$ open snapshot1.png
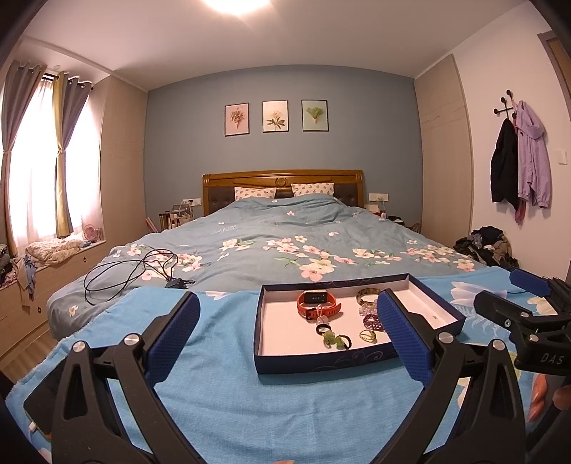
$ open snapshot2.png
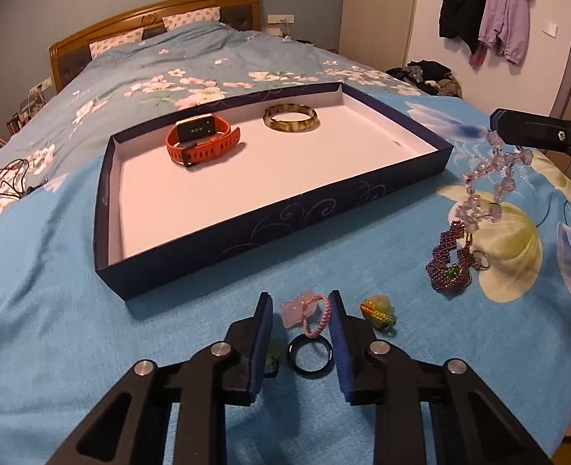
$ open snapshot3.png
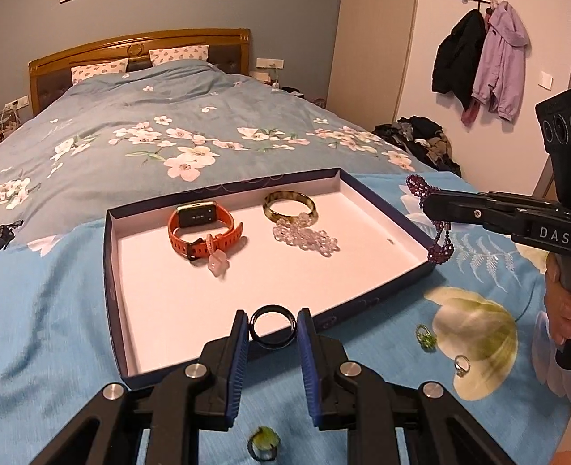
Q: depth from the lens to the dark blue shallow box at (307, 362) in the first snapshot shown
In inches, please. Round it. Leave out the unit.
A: 8
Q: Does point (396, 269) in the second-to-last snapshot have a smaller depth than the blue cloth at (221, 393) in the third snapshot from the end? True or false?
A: True
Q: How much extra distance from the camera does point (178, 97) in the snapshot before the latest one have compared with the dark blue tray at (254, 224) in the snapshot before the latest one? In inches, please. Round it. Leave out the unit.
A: 13
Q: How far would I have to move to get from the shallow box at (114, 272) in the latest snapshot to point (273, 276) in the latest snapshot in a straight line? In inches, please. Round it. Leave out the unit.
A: 5
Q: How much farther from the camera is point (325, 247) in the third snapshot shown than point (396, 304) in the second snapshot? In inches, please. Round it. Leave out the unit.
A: 6
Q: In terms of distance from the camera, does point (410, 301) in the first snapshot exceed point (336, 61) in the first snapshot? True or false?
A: False
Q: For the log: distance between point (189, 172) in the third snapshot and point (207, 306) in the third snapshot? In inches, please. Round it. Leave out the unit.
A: 14
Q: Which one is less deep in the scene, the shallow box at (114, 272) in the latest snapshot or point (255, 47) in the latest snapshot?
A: shallow box at (114, 272) in the latest snapshot
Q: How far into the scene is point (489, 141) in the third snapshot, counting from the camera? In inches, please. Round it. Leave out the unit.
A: 48
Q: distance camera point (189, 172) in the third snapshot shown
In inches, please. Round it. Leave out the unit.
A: 19
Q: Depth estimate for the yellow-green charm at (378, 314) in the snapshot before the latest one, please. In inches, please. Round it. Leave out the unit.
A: 5
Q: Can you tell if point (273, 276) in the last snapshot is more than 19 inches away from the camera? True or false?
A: False
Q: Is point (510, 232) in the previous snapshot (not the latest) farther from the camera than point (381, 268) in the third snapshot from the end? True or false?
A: False
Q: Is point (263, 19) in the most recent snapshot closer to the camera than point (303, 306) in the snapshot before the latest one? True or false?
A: False
